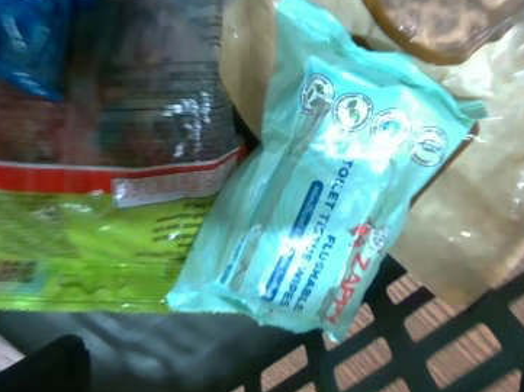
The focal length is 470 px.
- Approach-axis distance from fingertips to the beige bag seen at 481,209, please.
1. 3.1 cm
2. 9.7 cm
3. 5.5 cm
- 2. 9.7 cm
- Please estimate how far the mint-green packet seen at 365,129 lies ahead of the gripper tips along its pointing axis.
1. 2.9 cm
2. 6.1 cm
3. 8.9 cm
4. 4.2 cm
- 3. 8.9 cm
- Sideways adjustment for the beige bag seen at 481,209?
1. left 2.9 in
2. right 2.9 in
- 2. right 2.9 in
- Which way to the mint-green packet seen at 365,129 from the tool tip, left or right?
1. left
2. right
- 2. right
